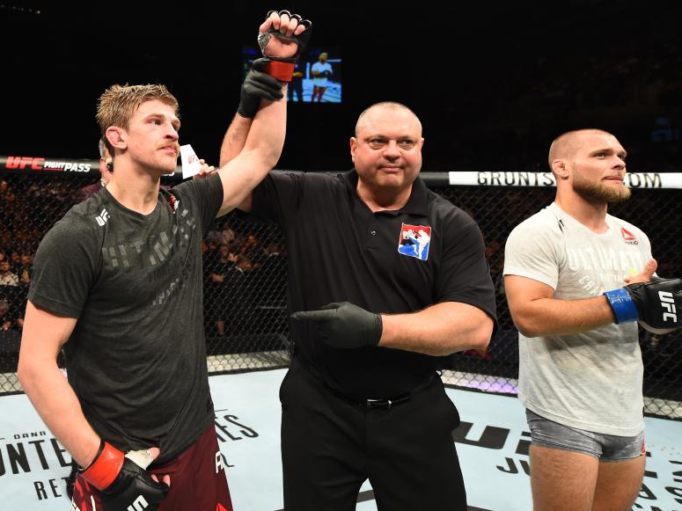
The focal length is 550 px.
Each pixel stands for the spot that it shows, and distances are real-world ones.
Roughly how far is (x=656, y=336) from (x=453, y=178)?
255cm

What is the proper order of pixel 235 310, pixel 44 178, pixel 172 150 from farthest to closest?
pixel 44 178 → pixel 235 310 → pixel 172 150

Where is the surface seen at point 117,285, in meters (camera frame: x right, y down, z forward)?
(-0.54, 0.07, 1.34)

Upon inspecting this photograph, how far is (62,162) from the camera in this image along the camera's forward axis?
3121 mm

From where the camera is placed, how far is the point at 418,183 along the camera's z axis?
1767 mm

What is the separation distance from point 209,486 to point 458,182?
7.68 ft

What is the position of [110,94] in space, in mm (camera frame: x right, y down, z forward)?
(-640, -447, 1527)

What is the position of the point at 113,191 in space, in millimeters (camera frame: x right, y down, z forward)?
(-601, -170, 1457)

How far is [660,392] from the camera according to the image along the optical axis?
394 centimetres

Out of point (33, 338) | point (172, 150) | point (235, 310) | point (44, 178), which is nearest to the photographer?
point (33, 338)

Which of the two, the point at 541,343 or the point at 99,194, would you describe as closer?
the point at 99,194

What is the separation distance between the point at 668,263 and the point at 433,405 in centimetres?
485

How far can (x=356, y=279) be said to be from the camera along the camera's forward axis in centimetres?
163

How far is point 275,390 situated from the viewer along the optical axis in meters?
3.80

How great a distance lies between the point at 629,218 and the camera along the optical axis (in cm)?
611

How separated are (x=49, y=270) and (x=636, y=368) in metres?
1.78

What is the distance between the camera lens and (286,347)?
4.92m

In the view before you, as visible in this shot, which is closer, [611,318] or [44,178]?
[611,318]

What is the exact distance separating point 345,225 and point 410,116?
1.23 feet

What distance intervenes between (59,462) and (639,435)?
2524mm

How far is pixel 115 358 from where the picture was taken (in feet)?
4.46

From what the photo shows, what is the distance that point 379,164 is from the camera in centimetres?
158
